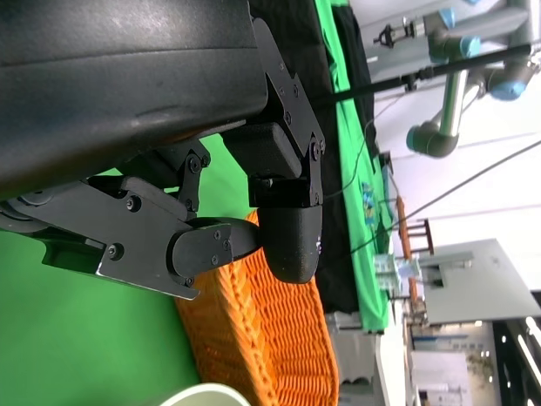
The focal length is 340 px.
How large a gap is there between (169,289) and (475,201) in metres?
2.058

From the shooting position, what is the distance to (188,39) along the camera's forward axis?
0.076 m

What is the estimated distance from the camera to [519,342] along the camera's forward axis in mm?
4344

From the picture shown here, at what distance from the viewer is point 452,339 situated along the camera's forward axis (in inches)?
198.15

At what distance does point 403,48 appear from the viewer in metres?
1.346

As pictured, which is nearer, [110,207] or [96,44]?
[96,44]

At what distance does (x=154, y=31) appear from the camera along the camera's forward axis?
2.71 inches

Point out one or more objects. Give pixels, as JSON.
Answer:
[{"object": "basket", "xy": [262, 342]}]

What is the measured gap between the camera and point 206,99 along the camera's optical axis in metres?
0.082

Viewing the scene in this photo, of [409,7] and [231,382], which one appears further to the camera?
[409,7]

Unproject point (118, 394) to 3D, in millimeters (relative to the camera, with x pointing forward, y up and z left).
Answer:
(251, -140, 111)

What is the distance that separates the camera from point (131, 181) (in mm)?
93

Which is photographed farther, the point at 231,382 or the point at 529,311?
the point at 529,311

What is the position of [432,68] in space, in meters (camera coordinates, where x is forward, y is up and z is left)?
(0.692, 0.276, -0.332)

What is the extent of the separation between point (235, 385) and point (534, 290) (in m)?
2.368

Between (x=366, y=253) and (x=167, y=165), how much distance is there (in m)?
0.857

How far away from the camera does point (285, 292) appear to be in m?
0.442

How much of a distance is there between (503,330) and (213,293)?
18.127ft
